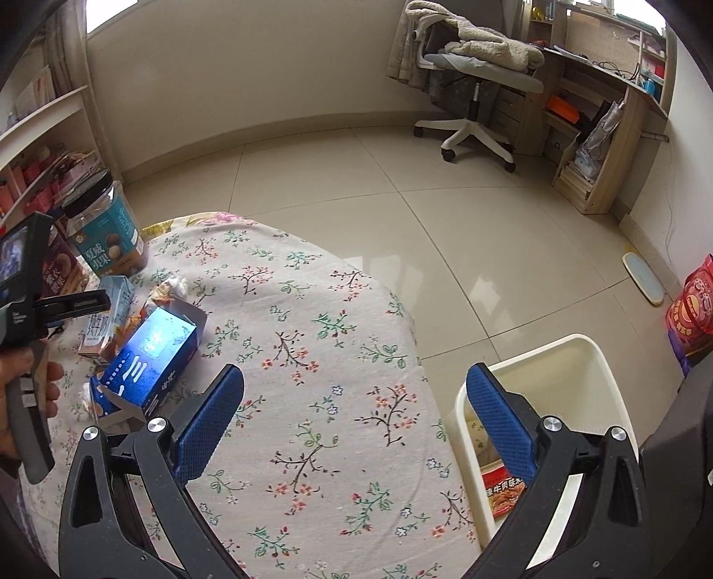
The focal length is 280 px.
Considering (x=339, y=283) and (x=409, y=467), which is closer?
(x=409, y=467)

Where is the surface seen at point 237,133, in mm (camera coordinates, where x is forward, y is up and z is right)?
(1211, 854, -646)

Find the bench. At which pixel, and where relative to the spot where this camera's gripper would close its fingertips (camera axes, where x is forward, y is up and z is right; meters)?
(312, 312), offset (0.150, 0.015, -0.046)

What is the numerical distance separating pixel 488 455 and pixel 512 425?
1.318ft

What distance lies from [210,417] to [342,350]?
180mm

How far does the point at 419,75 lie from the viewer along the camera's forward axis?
106.2 cm

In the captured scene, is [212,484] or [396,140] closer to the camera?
[212,484]

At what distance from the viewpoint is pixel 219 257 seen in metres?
0.34

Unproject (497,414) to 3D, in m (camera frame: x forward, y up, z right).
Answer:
(0.080, -0.043, 0.049)

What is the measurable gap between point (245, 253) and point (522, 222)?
90.0 cm

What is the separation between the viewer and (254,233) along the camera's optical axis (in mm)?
385

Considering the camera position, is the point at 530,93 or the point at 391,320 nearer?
the point at 391,320

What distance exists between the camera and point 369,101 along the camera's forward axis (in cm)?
125.5

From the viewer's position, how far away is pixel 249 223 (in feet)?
1.28

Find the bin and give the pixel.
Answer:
(593, 356)

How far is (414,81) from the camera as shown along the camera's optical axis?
3.587ft

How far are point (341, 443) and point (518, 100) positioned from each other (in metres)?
1.71

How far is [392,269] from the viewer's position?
2.236 feet

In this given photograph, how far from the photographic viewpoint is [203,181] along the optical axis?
1.03 meters
